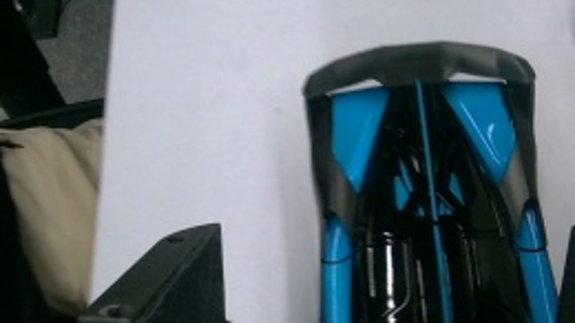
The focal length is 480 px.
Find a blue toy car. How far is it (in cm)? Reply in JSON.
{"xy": [434, 306], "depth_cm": 12.1}
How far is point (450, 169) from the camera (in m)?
0.14
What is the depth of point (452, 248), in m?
0.12
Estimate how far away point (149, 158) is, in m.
0.18
